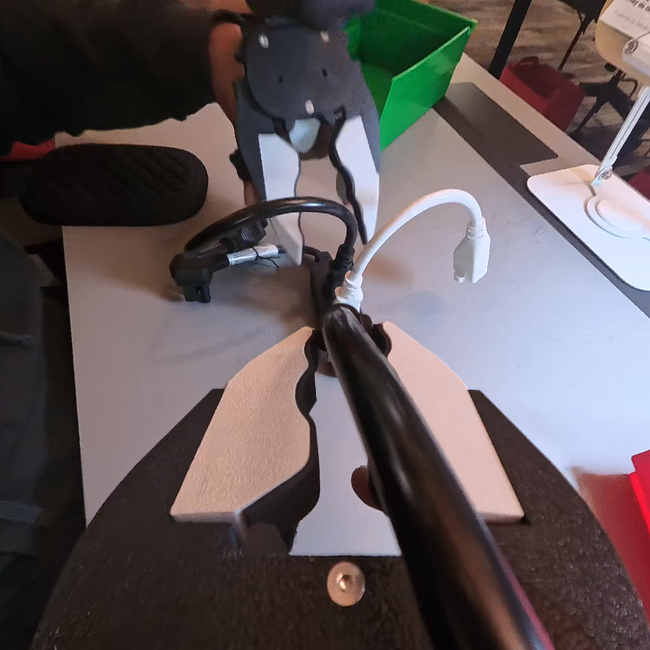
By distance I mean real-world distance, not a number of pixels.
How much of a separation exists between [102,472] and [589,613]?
0.294m

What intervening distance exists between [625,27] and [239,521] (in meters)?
0.571

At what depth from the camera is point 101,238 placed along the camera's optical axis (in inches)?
14.83

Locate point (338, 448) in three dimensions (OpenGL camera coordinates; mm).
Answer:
(12, -101, -262)

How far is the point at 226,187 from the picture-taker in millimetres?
435

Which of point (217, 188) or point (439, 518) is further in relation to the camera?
point (217, 188)

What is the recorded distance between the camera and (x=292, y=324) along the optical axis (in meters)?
0.327

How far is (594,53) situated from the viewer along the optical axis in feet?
9.204

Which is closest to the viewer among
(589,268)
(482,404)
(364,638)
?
(364,638)

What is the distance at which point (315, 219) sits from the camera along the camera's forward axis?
0.413m

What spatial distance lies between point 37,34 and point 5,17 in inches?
0.86

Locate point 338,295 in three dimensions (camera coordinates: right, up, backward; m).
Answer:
(0.012, 0.023, -0.274)

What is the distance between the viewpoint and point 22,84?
0.308 meters

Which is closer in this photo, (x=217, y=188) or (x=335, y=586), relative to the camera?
(x=335, y=586)

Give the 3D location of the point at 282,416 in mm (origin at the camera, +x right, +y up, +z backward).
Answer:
(-10, -23, -82)

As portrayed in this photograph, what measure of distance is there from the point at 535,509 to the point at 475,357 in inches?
11.01

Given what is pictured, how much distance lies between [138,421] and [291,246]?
0.605ft

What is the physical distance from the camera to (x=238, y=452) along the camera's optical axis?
0.073 meters

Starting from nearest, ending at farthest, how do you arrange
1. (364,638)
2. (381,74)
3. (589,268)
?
1. (364,638)
2. (589,268)
3. (381,74)

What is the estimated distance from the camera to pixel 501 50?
2.087 m

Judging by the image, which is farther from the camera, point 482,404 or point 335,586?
point 482,404

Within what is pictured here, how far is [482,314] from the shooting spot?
34.3 centimetres

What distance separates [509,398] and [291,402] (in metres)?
0.277
